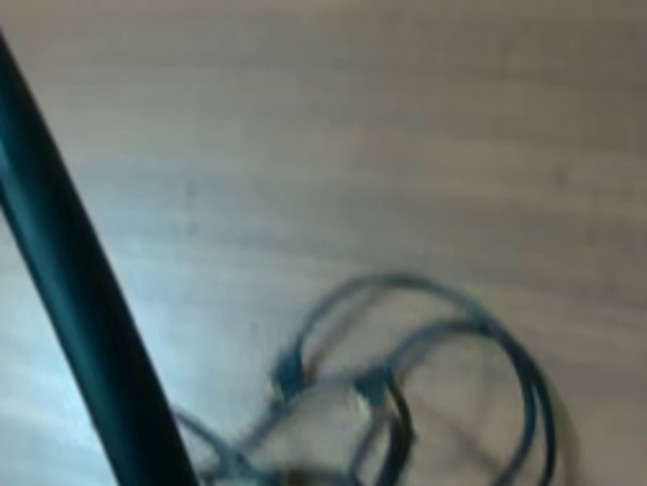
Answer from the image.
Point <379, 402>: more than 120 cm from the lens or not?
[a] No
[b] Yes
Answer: a
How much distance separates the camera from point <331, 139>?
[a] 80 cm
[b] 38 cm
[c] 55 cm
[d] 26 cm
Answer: c
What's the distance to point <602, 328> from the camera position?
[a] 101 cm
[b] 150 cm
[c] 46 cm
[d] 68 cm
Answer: c
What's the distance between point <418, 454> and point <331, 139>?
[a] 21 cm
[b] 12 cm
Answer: a
